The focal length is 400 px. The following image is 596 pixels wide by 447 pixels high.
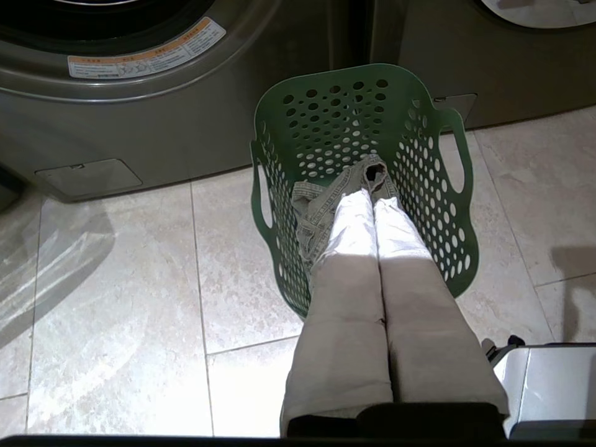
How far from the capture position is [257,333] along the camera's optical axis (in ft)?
2.660

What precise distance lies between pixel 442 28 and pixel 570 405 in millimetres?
588

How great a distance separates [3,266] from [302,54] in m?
0.776

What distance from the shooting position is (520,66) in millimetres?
739

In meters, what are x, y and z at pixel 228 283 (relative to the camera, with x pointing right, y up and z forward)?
(-0.143, -0.124, 0.857)

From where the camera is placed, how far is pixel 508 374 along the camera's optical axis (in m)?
0.513

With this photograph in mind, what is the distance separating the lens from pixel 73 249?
92.3 centimetres

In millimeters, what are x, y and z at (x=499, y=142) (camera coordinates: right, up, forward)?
(477, 193, 919)

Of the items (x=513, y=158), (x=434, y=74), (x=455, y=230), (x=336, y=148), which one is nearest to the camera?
(x=455, y=230)

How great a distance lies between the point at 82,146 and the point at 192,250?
11.17 inches

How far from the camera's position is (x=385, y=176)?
0.755 meters

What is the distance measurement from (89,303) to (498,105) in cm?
96.4

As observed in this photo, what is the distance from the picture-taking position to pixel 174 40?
63.9 cm

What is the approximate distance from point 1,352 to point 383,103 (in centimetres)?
88.5

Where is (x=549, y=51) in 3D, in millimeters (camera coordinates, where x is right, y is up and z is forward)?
(468, 322, 713)

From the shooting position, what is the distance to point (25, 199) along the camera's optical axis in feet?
3.215

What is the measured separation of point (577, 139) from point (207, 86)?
84.0 cm

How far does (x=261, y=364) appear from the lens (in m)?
0.787

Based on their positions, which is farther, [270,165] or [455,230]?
[270,165]

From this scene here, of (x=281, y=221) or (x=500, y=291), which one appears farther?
(x=500, y=291)

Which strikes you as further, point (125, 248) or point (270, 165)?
point (125, 248)

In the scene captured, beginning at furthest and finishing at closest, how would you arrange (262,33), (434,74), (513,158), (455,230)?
(513,158) > (434,74) > (262,33) > (455,230)

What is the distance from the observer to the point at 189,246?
0.899m
